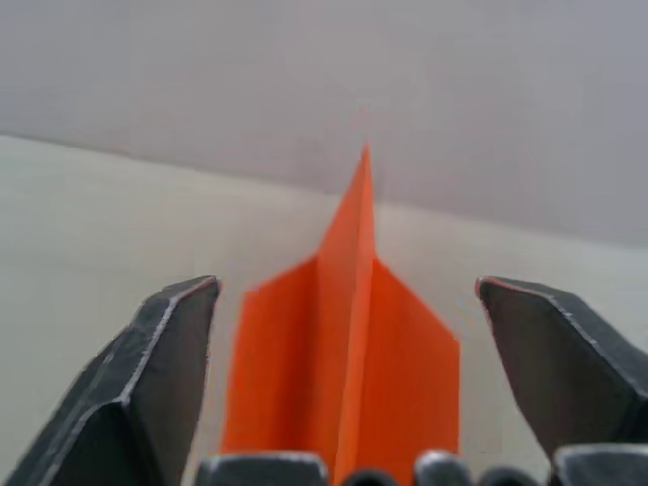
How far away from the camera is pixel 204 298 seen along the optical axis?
94mm

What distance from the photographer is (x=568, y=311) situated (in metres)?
0.071

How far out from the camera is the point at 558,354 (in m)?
0.071

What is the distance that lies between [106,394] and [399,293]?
0.330ft

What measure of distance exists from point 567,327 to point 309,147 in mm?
155

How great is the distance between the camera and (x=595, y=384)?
0.063 metres

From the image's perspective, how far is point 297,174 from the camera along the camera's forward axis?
0.194 m

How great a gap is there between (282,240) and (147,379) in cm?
11.6

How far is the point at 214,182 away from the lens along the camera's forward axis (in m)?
0.187

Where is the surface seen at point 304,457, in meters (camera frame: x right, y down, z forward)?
(-0.003, 0.031, 0.057)

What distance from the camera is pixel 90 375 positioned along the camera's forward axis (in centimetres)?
6.2

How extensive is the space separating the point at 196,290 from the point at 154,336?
0.023 meters

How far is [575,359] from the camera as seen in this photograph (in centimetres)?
6.7

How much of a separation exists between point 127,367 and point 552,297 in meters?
0.076

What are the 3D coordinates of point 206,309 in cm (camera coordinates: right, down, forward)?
(-2.8, 1.7, 9.5)

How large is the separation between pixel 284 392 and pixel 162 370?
6.8cm

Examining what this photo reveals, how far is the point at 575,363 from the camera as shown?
6.7 cm

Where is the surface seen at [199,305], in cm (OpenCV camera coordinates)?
(-2.8, 1.5, 9.0)
